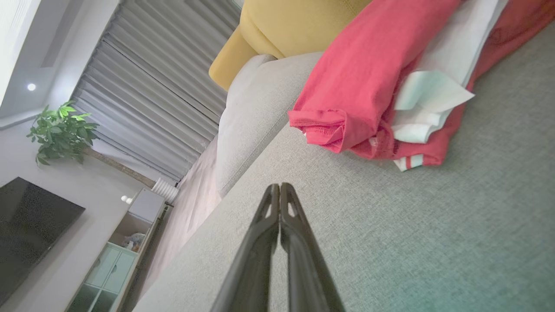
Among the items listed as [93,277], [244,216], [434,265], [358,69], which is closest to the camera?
[434,265]

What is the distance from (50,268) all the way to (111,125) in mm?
2357

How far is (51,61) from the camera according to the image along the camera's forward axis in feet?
8.827

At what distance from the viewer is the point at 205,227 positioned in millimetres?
411

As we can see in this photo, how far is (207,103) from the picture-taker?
3.502 metres

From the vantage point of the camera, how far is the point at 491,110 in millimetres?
131

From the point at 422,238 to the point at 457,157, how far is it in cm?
5.8

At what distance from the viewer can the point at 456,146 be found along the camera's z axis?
0.137m

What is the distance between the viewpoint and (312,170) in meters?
0.233

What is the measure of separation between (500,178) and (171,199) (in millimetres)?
3592

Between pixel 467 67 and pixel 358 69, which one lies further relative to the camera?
pixel 358 69

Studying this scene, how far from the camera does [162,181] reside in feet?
10.672

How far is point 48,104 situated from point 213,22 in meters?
2.772

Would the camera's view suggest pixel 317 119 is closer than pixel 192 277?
Yes

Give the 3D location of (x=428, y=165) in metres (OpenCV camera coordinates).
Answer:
(0.099, -0.005, 0.138)

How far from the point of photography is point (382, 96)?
14.7 cm

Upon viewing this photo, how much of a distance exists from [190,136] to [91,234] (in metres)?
2.006

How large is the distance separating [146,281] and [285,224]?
8.225 ft

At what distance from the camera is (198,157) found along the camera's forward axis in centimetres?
389.0

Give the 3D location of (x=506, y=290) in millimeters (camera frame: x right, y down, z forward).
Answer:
(102, 53, 89)

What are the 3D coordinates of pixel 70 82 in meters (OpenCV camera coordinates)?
(-3.014, -1.321, 2.971)

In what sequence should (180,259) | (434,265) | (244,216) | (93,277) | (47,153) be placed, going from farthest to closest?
(47,153), (93,277), (180,259), (244,216), (434,265)
